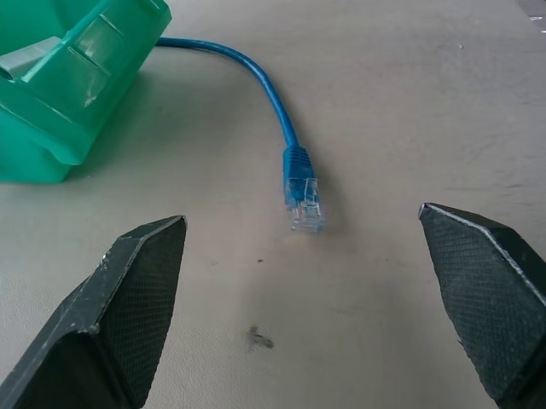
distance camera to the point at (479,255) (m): 0.072
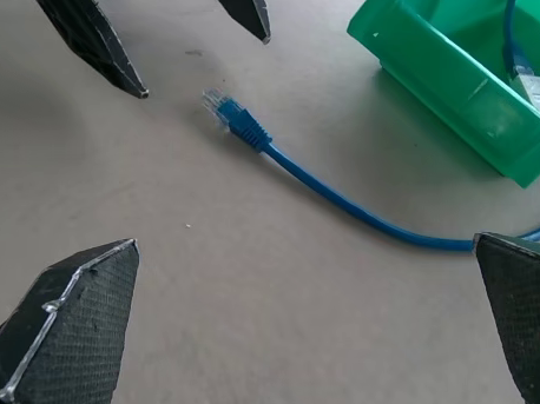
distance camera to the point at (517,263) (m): 0.086
